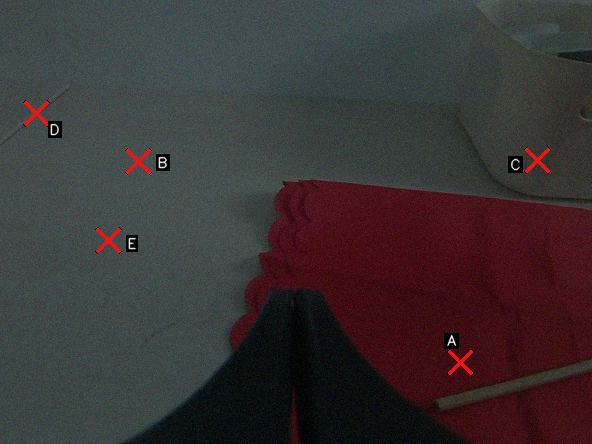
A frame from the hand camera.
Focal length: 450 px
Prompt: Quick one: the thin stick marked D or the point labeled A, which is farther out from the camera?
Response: the thin stick marked D

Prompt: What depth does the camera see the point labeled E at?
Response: 413 mm

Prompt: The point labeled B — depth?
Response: 527 mm

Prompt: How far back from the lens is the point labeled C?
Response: 443 mm

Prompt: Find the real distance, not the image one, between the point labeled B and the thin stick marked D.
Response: 219 mm

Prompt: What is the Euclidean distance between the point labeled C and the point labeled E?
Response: 410 mm

